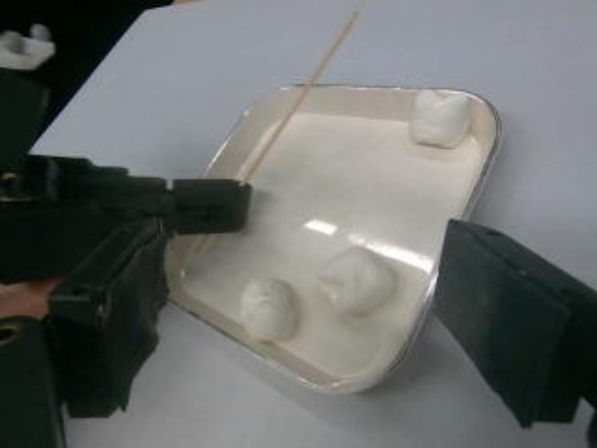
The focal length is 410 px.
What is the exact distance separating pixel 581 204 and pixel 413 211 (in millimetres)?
63

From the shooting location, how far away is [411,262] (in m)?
0.182

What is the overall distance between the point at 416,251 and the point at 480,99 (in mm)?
74

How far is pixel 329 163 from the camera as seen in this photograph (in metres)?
0.232

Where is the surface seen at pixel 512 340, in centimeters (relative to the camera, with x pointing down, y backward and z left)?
(2.0, -7.4, -3.7)

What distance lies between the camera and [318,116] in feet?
0.841

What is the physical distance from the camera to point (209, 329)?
8.17 inches

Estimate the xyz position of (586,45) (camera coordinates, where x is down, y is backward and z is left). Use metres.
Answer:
(-0.085, -0.207, -0.137)

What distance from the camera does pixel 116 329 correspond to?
70mm

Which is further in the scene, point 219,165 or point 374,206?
point 219,165

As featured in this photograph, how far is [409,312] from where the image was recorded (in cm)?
17.0

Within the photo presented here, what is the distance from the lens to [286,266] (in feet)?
0.680

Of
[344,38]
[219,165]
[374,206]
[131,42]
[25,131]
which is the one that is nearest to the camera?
[25,131]

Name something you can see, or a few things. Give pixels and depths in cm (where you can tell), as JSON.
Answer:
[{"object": "white tray", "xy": [463, 200]}, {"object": "thin wooden skewer", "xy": [308, 86], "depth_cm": 24.9}]

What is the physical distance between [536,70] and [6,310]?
274mm

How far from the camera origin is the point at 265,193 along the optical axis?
0.241 m

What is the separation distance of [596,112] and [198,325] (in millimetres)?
209

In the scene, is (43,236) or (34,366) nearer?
(34,366)
